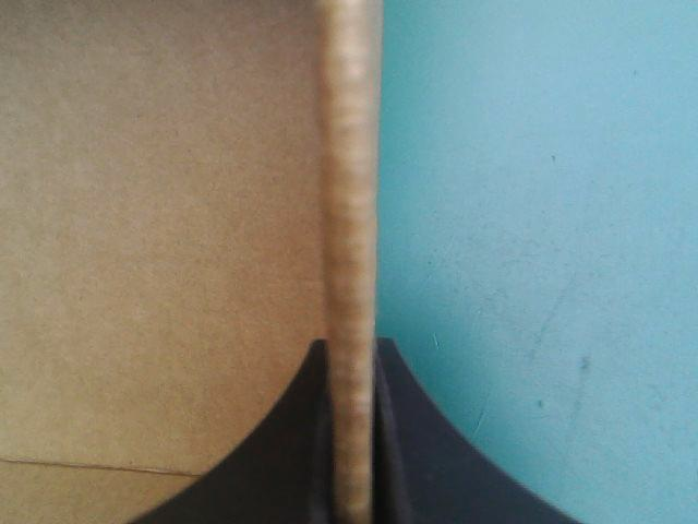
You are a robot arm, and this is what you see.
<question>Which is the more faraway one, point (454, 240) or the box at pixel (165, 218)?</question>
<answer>point (454, 240)</answer>
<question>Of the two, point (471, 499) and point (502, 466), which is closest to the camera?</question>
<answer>point (471, 499)</answer>
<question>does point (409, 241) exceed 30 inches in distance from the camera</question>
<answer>no</answer>
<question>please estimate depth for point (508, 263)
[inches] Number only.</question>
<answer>14.9</answer>
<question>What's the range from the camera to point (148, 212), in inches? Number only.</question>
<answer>6.5</answer>
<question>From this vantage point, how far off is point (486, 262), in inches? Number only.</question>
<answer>15.0</answer>
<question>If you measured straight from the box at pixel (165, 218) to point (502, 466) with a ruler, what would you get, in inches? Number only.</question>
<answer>10.9</answer>
